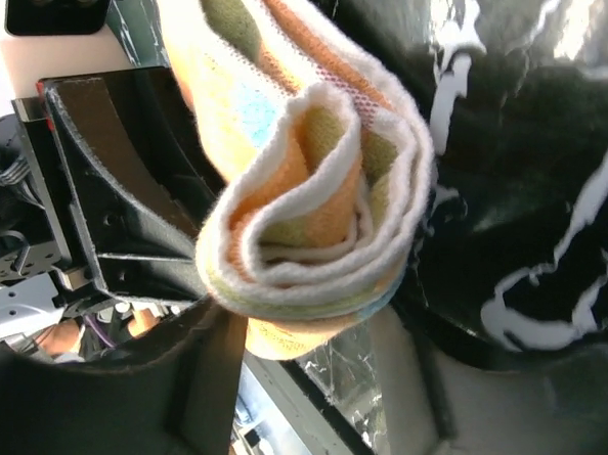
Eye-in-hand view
<question>Between pixel (468, 141) and pixel (421, 165), how far is it? Measure in cm.</question>
<answer>1.2 cm</answer>
<question>What's the distance to pixel (421, 165) from the camera position?
1. 3.5 cm
2. 2.2 cm
3. 5.6 cm
4. 9.0 cm</question>
<answer>4. 9.0 cm</answer>
<question>Distance, pixel (506, 211) to pixel (407, 349)?
1. 2.6 cm
2. 5.7 cm
3. 3.8 cm</question>
<answer>3. 3.8 cm</answer>
<question>Depth-wise, how much farther is pixel (118, 292) than pixel (407, 349)?
1. 65.9 cm
2. 36.2 cm
3. 10.9 cm
4. 19.9 cm</question>
<answer>3. 10.9 cm</answer>
<question>Depth-wise, which is further back, pixel (30, 253) or pixel (468, 141)?
1. pixel (468, 141)
2. pixel (30, 253)</question>
<answer>2. pixel (30, 253)</answer>
<question>How far back from the lens is pixel (292, 74)?
1. 9.9 cm
2. 1.3 cm
3. 5.0 cm
4. 2.5 cm</question>
<answer>1. 9.9 cm</answer>
<question>Work out how far pixel (506, 211) is from the camera's viewpoint.
1. 15.4 cm
2. 8.9 cm
3. 3.0 cm
4. 5.1 cm</question>
<answer>2. 8.9 cm</answer>
